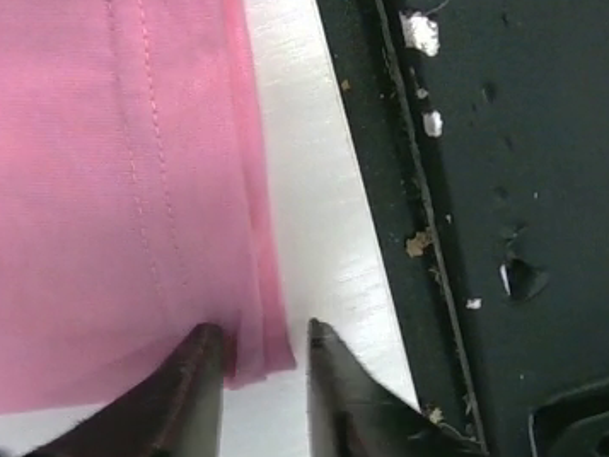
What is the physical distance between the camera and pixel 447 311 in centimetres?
16.4

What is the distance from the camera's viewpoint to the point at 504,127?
0.470 ft

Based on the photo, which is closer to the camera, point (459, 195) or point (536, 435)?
point (459, 195)

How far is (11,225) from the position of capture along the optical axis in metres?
0.148

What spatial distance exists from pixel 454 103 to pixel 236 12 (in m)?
0.048

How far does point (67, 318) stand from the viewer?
156mm

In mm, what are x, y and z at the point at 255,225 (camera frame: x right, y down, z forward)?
(-11, -1, 148)

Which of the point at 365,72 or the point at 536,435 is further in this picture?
the point at 536,435

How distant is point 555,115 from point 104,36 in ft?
0.307

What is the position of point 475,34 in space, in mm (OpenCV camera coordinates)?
(34, -38, 136)

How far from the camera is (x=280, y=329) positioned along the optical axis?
15.5 cm

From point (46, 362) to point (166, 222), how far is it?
0.049 meters

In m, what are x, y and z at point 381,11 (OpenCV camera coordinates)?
(0.015, -0.043, 0.136)

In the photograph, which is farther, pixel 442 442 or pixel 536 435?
pixel 536 435

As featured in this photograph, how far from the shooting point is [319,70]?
0.451 ft

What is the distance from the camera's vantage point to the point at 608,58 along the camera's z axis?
0.458ft

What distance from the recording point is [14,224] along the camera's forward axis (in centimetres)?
14.8

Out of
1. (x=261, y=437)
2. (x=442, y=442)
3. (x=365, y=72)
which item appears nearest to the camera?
(x=442, y=442)

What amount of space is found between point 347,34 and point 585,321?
8.8 cm

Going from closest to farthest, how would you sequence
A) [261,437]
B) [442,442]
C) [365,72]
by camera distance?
[442,442], [365,72], [261,437]

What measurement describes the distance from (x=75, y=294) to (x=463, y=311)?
9.2cm

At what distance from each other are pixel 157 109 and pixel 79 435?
0.079 meters

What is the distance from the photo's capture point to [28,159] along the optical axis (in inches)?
5.60
